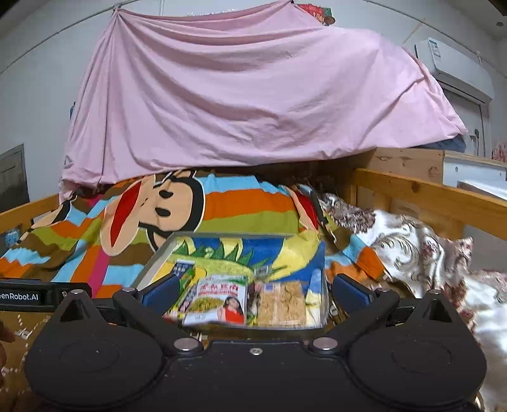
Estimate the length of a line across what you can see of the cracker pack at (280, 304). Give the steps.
Physical size ≈ 7.5 cm
Endpoints: (258, 305), (305, 303)
Size in the image = √((305 − 258)² + (305 − 303)²) = 47 px
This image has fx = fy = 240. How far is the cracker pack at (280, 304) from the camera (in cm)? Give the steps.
Distance = focal length × physical size ÷ size in the image = 240 × 7.5 ÷ 47 = 38.3 cm
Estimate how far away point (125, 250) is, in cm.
50.9
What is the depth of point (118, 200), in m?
0.608
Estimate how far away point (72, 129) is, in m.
0.736
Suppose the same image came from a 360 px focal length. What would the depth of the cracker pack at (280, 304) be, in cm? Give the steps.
Distance = focal length × physical size ÷ size in the image = 360 × 7.5 ÷ 47 = 57.4 cm
